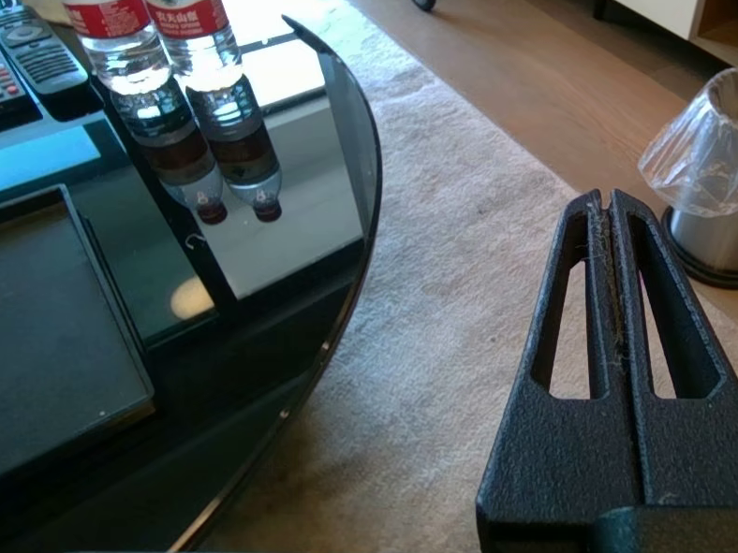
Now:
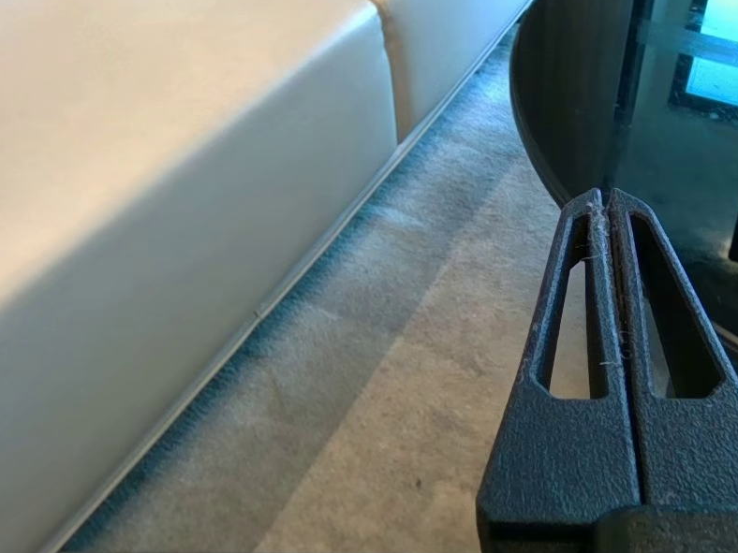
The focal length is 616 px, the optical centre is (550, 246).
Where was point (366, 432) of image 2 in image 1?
hidden
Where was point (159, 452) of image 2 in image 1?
out of view
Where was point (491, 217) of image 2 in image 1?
hidden
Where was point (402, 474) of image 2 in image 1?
hidden
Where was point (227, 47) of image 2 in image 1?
out of view
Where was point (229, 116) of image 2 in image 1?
out of view
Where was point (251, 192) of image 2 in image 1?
out of view
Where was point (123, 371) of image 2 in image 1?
out of view
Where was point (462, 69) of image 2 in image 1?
hidden
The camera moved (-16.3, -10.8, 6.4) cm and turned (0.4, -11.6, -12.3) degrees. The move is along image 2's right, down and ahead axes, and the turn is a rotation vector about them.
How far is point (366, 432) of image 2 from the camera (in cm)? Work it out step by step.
Same point in image 1: hidden, so can't triangulate
Depth ≈ 84.6 cm
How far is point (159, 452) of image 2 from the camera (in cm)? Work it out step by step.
Same point in image 1: out of view, so can't triangulate
Depth ≈ 80.8 cm
